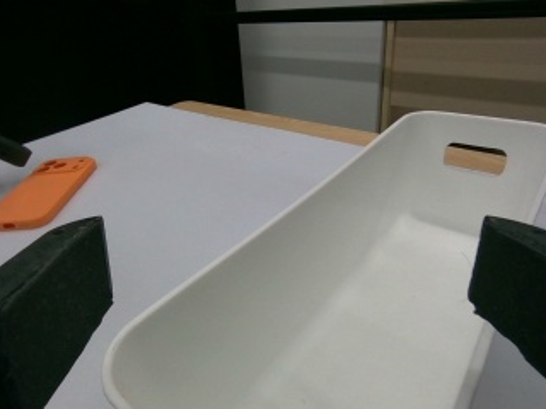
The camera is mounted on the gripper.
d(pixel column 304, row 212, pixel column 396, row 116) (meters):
1.43
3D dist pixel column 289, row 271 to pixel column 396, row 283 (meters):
0.10
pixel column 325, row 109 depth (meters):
1.66
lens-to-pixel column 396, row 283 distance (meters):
0.26
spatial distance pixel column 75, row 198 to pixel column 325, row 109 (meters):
1.39
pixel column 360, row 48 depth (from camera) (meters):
1.44
